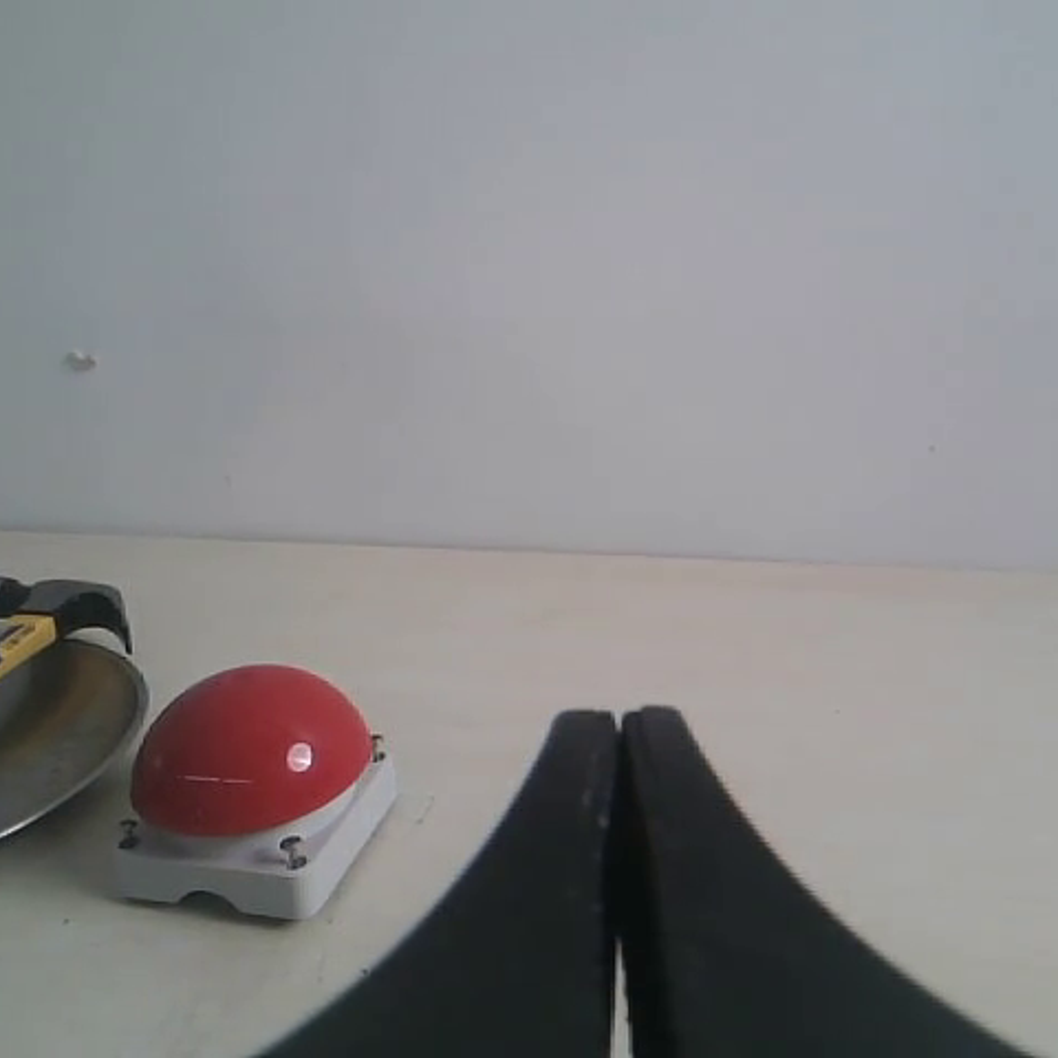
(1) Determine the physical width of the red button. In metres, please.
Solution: 0.086 metres.
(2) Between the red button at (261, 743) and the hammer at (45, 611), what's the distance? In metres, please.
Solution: 0.225 metres.
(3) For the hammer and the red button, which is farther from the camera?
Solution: The hammer.
